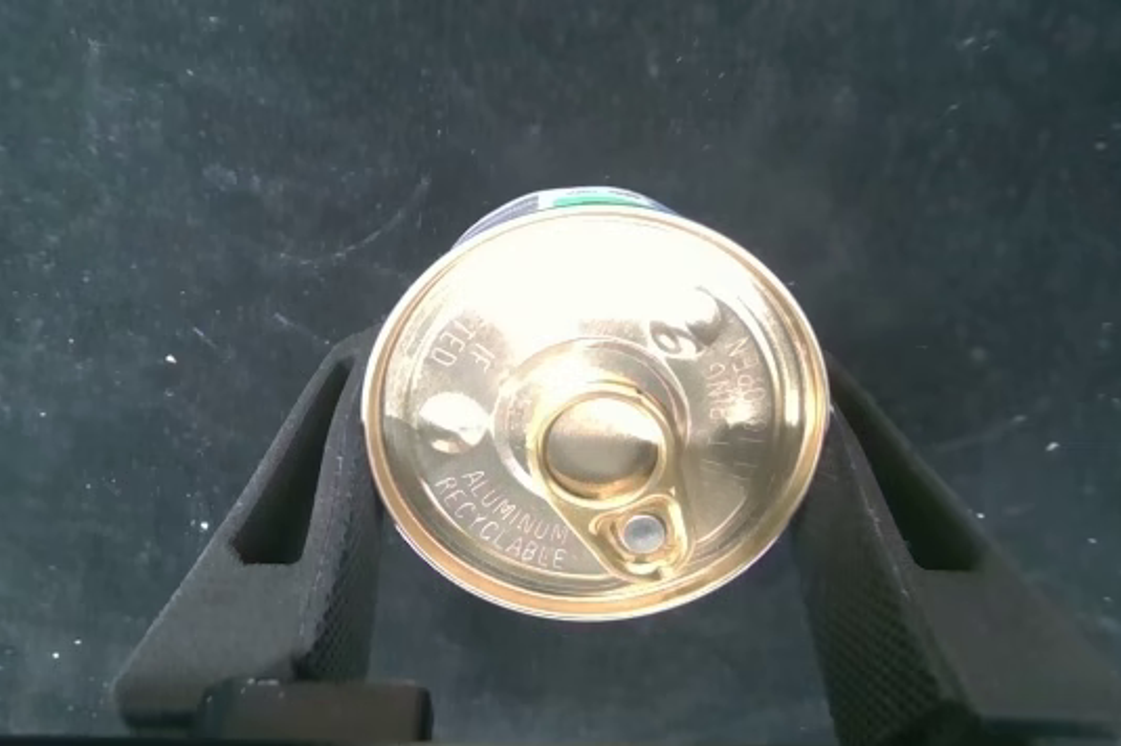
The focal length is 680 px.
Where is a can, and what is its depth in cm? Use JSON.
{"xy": [600, 395], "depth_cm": 9.2}
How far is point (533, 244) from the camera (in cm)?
8.9
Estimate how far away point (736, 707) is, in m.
0.163
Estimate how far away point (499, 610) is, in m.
0.154
